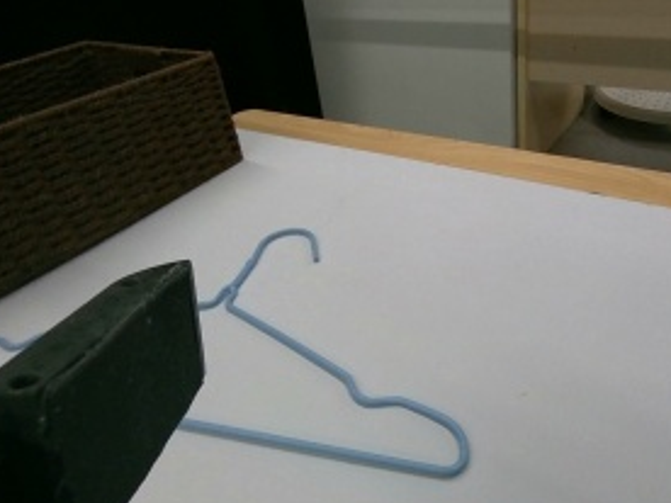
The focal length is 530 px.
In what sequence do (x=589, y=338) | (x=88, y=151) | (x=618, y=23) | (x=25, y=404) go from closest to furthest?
(x=25, y=404), (x=589, y=338), (x=88, y=151), (x=618, y=23)

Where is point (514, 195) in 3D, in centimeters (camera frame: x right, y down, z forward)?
(15.5, -4.8, 44.2)

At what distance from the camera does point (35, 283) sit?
1.580 feet

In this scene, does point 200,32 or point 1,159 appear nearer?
point 1,159

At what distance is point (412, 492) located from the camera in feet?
0.815

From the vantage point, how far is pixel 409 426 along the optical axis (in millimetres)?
278

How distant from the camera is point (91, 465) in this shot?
6.6 cm

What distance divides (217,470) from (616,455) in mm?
200

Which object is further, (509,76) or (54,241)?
(509,76)

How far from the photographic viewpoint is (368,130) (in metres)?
0.661

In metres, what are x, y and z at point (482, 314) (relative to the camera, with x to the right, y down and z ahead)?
(0.096, 0.041, 0.334)

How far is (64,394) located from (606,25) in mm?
1484

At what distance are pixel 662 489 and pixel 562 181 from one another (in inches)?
12.04

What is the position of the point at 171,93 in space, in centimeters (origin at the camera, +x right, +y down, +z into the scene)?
(-15.5, -15.2, 52.8)

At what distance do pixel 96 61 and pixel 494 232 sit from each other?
562mm

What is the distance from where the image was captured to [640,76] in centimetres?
123.7

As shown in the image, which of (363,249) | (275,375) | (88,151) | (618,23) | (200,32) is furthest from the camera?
(200,32)

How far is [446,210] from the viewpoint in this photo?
445 mm

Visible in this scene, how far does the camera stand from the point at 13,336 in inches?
16.58

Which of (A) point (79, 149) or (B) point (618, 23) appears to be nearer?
(A) point (79, 149)

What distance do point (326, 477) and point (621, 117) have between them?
193.4 centimetres

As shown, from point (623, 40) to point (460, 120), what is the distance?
0.522m

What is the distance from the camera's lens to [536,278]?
1.149 feet
